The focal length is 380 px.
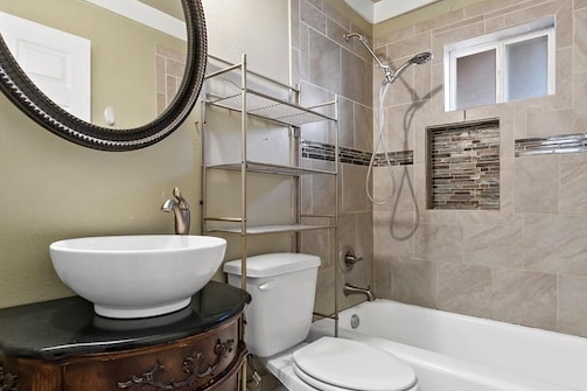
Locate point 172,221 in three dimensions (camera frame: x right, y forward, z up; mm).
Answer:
(-463, 1474, -98)

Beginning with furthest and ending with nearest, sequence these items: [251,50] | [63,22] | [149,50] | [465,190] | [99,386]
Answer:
1. [465,190]
2. [251,50]
3. [149,50]
4. [63,22]
5. [99,386]

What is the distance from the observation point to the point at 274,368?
61.1 inches

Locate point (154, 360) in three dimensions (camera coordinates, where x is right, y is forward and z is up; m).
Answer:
(-0.30, 0.85, -0.36)

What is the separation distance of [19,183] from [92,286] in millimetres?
448

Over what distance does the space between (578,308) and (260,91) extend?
6.37 feet

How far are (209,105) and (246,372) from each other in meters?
1.15

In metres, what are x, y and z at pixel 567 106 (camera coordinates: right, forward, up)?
(1.42, 1.86, 0.46)

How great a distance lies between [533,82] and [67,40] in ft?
7.46

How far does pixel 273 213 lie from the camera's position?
6.28 feet

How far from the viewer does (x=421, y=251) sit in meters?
2.40

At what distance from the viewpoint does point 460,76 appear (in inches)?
93.2

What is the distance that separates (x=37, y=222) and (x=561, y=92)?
7.73 ft

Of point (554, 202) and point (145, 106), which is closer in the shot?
point (145, 106)

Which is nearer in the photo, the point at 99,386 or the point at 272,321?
the point at 99,386

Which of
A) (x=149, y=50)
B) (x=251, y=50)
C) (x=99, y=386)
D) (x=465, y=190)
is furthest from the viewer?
(x=465, y=190)

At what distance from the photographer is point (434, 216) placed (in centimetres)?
234

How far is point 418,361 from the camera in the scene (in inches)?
62.0

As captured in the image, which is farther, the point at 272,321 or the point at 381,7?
the point at 381,7

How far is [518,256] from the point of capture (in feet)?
6.65

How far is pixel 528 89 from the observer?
2.11 meters

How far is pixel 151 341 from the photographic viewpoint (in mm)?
832

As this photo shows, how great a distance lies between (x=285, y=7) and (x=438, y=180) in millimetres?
1403
